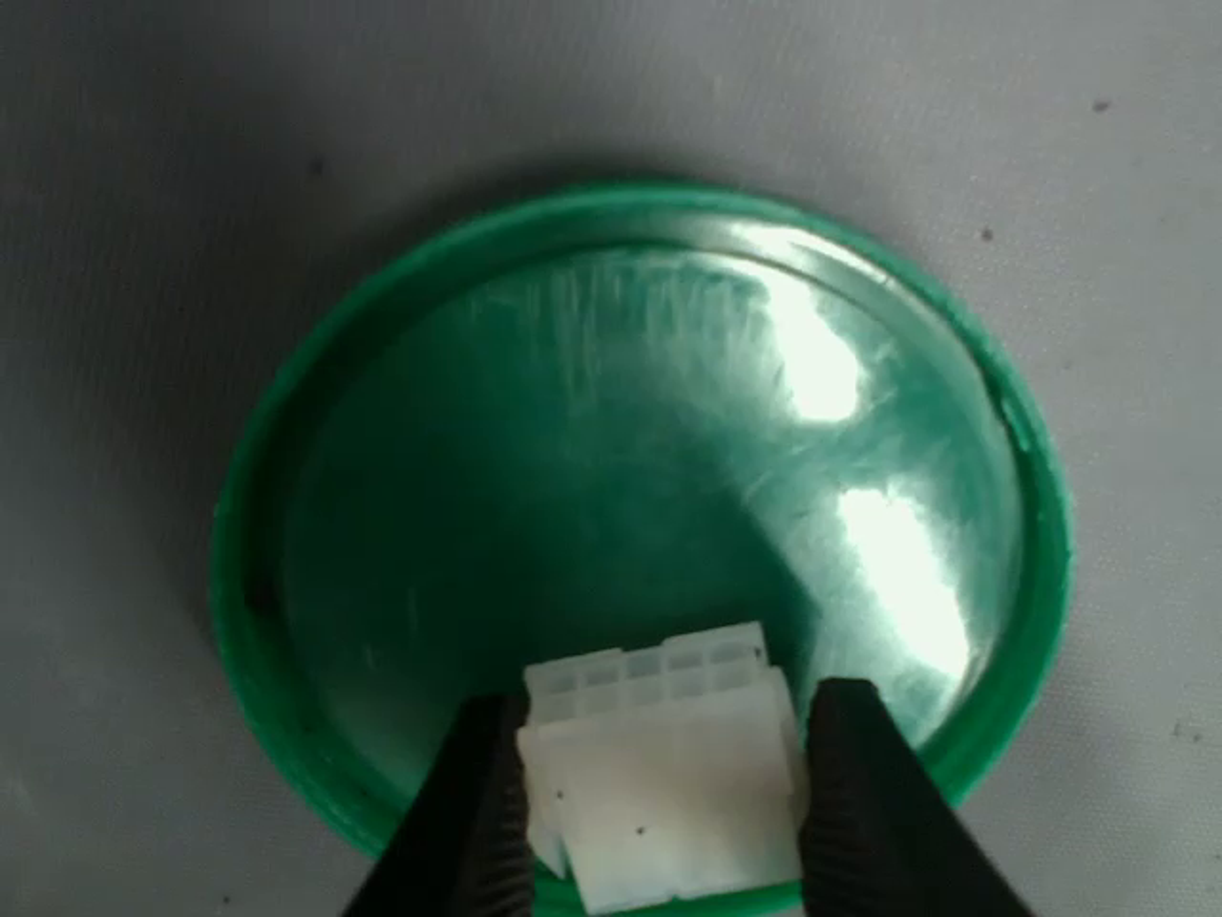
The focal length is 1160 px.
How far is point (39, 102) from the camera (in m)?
0.104
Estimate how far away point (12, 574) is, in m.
0.123
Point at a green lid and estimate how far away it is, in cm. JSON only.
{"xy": [631, 514], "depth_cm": 11.9}
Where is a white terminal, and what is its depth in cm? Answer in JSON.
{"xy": [663, 761], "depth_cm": 11.3}
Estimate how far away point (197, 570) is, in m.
0.123
